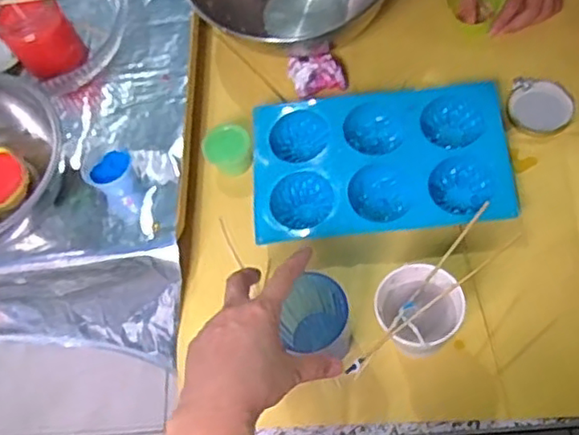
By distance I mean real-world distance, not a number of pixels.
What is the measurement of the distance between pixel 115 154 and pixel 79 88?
0.124m

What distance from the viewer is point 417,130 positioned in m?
0.670

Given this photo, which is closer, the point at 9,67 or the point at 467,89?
the point at 467,89

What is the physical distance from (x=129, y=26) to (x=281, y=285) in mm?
418

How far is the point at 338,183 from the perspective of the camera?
0.662m

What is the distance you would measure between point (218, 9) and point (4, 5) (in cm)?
21.2

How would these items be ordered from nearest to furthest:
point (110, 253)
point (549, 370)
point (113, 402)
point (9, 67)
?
point (549, 370) < point (110, 253) < point (9, 67) < point (113, 402)

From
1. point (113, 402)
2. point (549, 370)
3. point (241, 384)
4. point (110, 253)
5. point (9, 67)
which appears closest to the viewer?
point (241, 384)

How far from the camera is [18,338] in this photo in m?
0.766

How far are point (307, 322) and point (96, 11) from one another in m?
0.439

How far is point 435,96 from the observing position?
678mm

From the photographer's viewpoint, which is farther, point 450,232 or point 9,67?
point 9,67

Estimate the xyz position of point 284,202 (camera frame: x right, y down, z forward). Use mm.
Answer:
(-3, -15, 670)

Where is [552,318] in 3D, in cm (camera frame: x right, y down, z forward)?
(25.1, 9.6, 57.9)

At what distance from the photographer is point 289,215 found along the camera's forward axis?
666mm

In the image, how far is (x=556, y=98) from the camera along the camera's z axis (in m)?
0.675

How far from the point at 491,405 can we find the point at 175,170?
38.7 cm

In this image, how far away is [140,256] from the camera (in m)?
0.648

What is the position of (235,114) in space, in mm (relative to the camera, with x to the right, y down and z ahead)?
(-58, -115, 751)

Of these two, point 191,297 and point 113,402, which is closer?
point 191,297

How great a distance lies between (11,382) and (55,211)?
2.763 feet

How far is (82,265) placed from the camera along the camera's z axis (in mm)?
661

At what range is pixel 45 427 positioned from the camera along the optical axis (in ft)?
4.388
